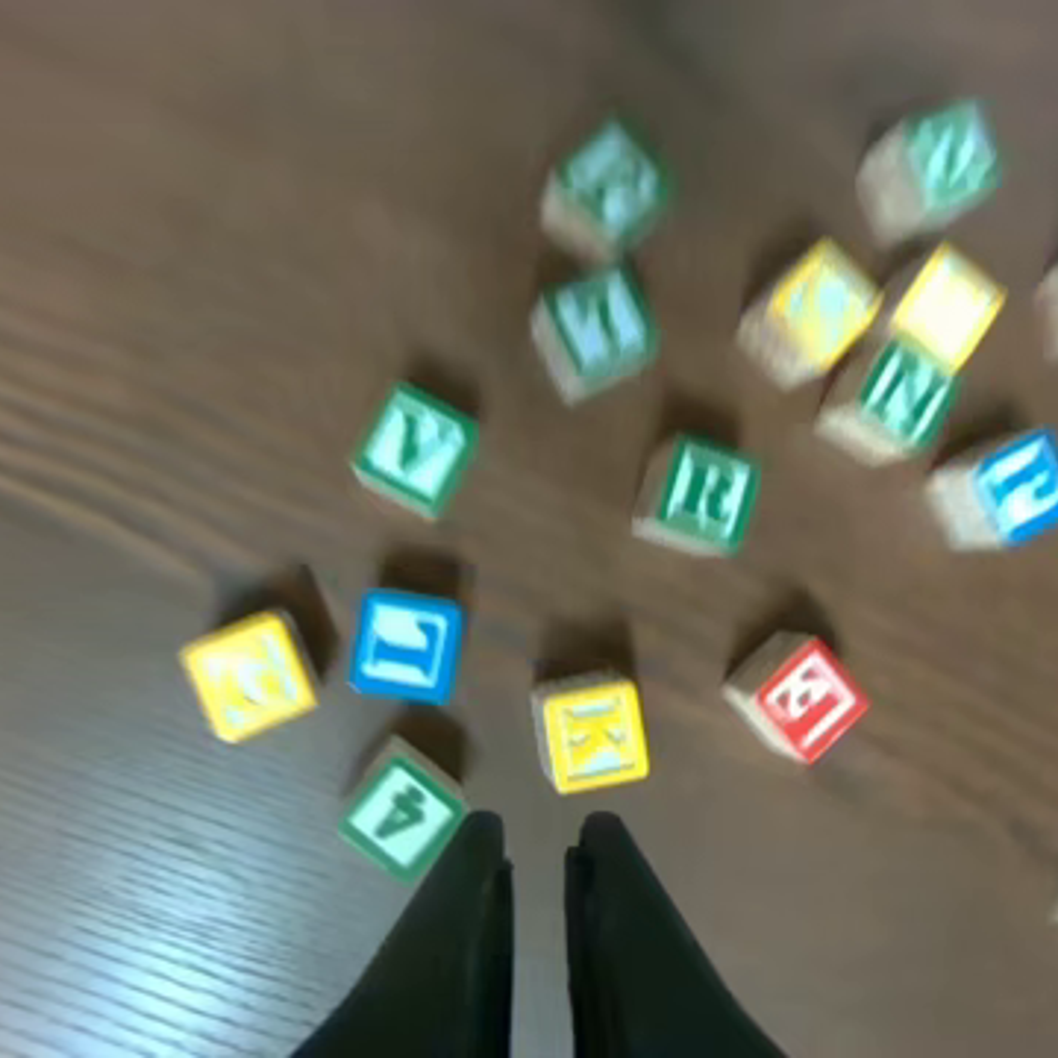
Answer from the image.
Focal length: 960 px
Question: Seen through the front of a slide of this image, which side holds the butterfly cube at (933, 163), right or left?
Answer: Right.

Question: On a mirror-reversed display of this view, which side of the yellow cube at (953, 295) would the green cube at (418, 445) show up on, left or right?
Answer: Right.

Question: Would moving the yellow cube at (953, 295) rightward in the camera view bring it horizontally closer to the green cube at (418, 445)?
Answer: No.

